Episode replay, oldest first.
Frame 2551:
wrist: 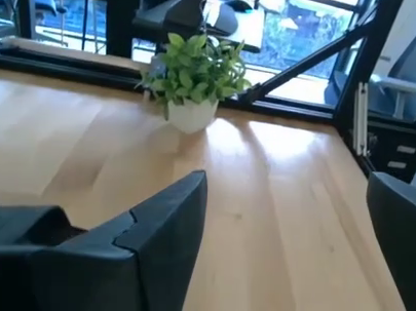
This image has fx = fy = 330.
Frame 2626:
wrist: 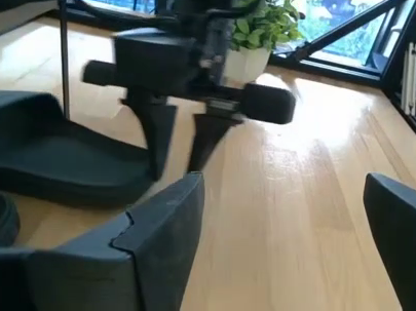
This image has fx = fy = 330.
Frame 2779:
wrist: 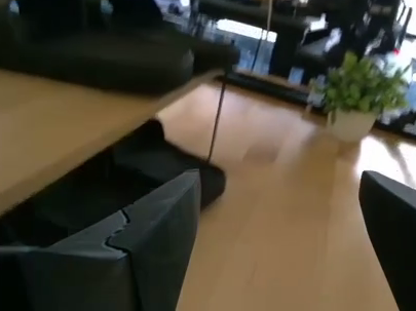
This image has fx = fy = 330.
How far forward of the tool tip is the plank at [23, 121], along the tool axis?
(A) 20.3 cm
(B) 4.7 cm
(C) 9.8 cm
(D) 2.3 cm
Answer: (C)
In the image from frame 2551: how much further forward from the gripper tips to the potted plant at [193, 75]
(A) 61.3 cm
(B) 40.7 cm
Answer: (B)
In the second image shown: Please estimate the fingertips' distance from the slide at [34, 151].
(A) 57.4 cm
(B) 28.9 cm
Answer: (B)
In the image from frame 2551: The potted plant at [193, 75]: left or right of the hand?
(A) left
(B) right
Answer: (A)
